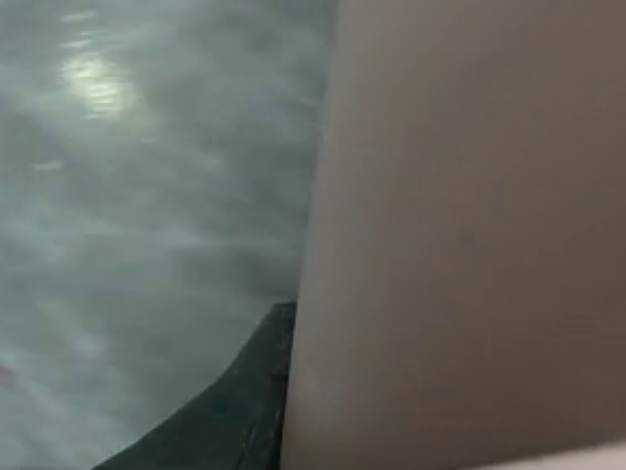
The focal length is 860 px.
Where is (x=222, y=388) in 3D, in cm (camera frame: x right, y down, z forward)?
(-1.1, 1.8, 10.4)

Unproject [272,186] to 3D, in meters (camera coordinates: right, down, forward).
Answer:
(-0.012, -0.015, 0.259)

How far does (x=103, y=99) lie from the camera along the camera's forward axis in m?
0.249

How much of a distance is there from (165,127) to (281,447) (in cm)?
17.8

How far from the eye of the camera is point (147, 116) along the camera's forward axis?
25.1 cm

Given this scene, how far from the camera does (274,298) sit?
0.257 metres

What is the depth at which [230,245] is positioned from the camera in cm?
25.5

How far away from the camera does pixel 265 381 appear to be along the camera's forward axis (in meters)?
0.105

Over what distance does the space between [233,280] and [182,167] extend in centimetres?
3.6

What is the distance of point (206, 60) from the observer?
257 mm

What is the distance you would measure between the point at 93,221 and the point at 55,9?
6.2 centimetres

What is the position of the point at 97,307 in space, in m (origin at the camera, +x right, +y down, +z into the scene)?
(-0.060, 0.020, 0.244)

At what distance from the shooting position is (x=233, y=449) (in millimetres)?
85

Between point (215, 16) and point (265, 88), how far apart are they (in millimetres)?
26

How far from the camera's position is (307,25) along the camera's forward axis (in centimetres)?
26.6

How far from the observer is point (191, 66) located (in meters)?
0.256

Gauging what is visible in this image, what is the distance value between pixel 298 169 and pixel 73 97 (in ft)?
0.225
